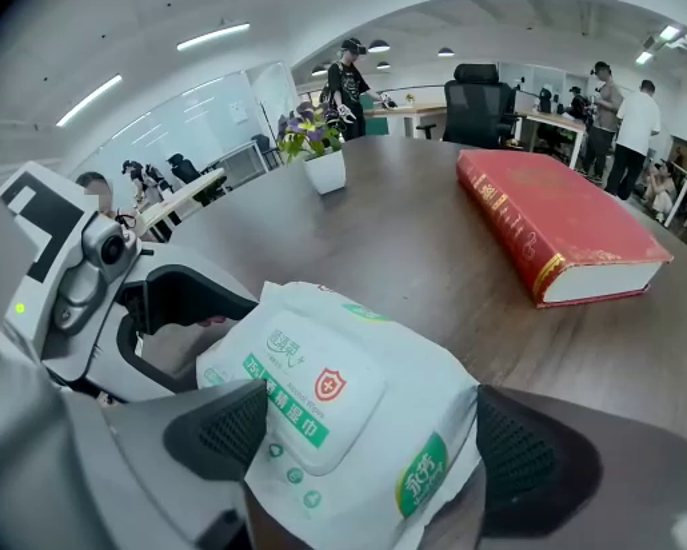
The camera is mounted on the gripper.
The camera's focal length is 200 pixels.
> how far away is the white plastic wet wipes pack at [343, 423] from the camera in this shot
About 0.081 m
> Quick sanity check: the spot at pixel [438, 230] more than 0.1 m out from the camera?
Yes
> Looking at this photo, what's the depth of the spot at pixel [407, 355]?
About 0.097 m
> The spot at pixel [435, 405] is how far from the camera?
About 0.075 m
> camera to the spot at pixel [362, 142] distance pls
About 0.684 m
> how far apart the white plastic wet wipes pack at [343, 423] and the spot at pixel [478, 346]
About 0.107 m
